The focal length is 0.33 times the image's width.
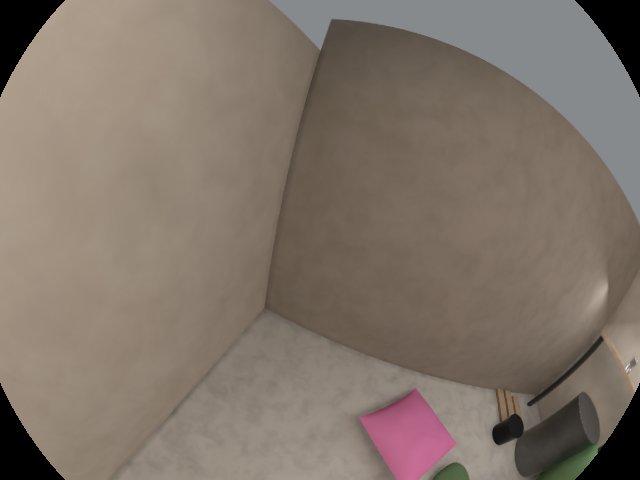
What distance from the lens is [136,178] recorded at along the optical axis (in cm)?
46.8

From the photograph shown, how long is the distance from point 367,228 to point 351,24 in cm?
148.5

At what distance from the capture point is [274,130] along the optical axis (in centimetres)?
108.6

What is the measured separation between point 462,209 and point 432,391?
1860mm

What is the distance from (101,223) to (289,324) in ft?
6.373

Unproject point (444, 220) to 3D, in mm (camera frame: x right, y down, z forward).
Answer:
(818, -128, 1219)

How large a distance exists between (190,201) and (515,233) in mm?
1932

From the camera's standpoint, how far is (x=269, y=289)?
6.614 feet

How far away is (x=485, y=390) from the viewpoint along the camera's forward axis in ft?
5.122

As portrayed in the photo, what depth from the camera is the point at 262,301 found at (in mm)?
2040

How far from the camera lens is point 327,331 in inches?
77.62

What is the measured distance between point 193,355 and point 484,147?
7.596 feet

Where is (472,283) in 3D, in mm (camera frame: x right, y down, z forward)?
(1154, 329, 1285)

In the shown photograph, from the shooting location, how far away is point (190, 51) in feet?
1.289

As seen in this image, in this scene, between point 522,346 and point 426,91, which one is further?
point 522,346

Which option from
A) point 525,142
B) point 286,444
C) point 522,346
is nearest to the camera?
point 525,142

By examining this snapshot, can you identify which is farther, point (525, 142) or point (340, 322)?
point (340, 322)

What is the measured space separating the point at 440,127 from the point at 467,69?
0.483 m

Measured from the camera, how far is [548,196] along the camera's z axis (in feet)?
2.716

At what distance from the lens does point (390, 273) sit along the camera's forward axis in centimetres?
150.1

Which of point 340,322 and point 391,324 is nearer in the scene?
point 391,324

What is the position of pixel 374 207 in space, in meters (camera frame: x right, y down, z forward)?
(0.362, -0.216, 1.362)

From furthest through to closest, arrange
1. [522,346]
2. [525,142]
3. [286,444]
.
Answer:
1. [522,346]
2. [286,444]
3. [525,142]
